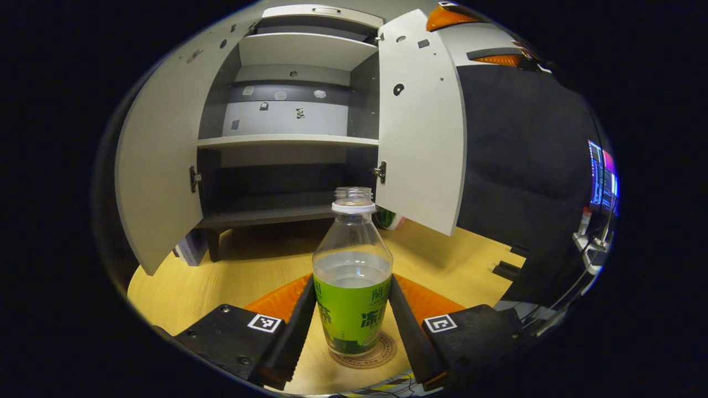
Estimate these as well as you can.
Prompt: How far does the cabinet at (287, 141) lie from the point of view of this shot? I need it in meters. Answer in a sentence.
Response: From the viewpoint of this photo, the cabinet at (287, 141) is 0.364 meters away.

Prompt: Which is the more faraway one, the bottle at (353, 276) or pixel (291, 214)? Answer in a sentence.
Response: Measured from the camera, the farther of the bottle at (353, 276) and pixel (291, 214) is pixel (291, 214).

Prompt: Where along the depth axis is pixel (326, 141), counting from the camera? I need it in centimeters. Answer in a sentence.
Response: Relative to the camera, pixel (326, 141) sits at a depth of 40.6 centimeters.

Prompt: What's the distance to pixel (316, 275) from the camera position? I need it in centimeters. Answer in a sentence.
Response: Pixel (316, 275) lies at roughly 11.4 centimeters from the camera.

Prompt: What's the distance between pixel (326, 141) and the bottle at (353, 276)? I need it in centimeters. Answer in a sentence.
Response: The bottle at (353, 276) lies at a distance from pixel (326, 141) of about 38.0 centimeters.

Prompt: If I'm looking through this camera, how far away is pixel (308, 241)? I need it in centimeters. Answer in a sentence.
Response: Looking through the camera, pixel (308, 241) is about 48.9 centimeters away.

